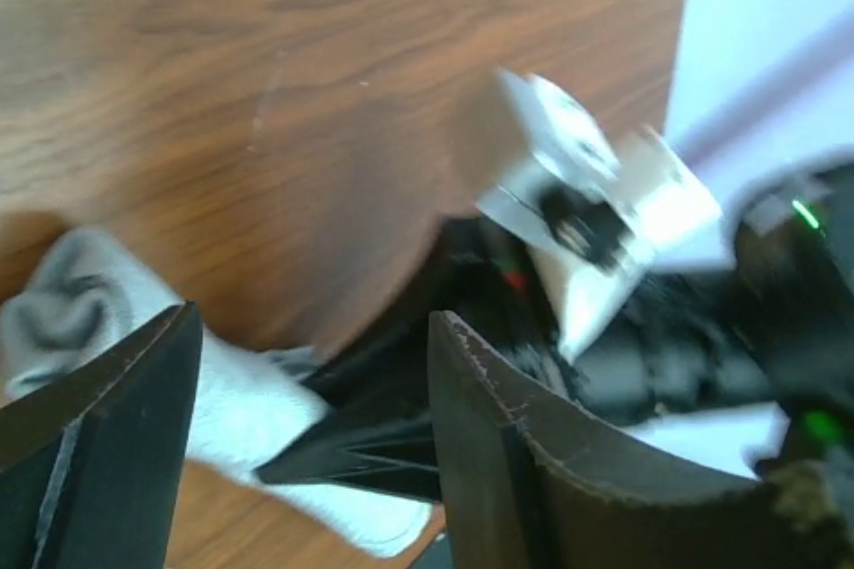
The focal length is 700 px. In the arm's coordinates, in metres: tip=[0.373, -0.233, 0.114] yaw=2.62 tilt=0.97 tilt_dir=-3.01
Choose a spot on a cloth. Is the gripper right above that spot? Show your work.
Cloth: pixel (90, 295)
Where the gripper would land: (67, 217)
Gap right in the picture ≈ -0.006 m (as if seen from straight overhead; perspective puts the point's pixel right of the landing spot)
Gap up in the picture ≈ -0.017 m
Picture right, in the arm's axes = (cos(yaw), sin(yaw)) = (cos(2.62), sin(2.62)) = (-0.867, 0.498)
Picture up, in the arm's axes = (-sin(yaw), cos(yaw)) = (-0.498, -0.867)
Move = gap right * picture right + gap up * picture up = -0.006 * (-0.867, 0.498) + (-0.017) * (-0.498, -0.867) = (0.014, 0.012) m
Goal = tip + move = (0.373, -0.233) + (0.014, 0.012) = (0.387, -0.221) m
Length of the move = sqrt(0.014^2 + 0.012^2) = 0.018 m
Lined up (within 0.02 m)? 0.018 < 0.02, so yes
